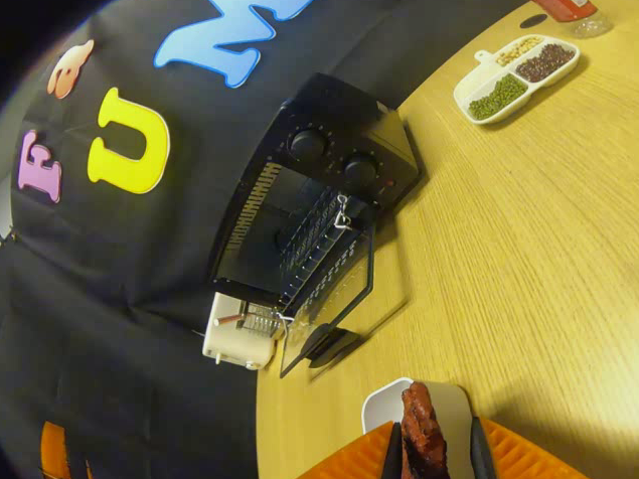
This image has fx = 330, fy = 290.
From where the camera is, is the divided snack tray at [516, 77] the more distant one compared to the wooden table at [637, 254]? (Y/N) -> Y
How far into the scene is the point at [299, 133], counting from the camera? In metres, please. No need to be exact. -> About 0.31 metres
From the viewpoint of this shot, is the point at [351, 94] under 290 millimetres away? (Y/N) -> N
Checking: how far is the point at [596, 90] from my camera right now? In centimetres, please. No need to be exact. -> About 16 centimetres
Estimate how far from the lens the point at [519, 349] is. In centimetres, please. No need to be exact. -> About 15 centimetres
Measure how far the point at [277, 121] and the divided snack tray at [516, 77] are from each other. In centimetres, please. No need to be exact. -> About 24 centimetres
